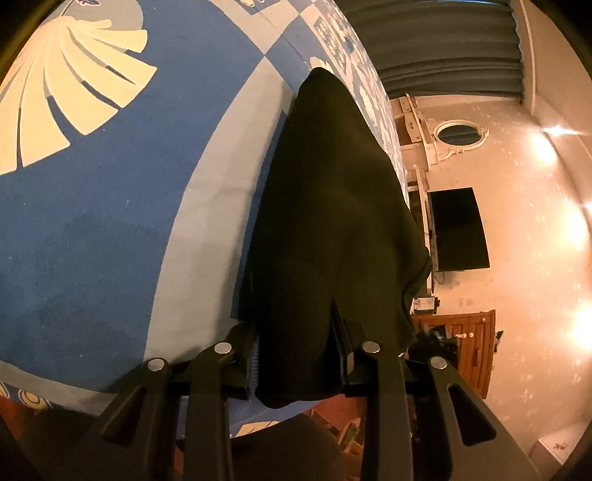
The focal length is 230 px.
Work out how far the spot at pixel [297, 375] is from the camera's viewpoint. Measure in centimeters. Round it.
9
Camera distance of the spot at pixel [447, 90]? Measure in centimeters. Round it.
200
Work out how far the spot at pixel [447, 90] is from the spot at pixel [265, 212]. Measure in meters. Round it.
3.51
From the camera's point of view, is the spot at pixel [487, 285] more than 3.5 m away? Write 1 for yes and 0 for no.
0
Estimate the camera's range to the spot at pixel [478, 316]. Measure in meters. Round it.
1.13
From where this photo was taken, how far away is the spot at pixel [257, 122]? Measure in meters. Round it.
0.13
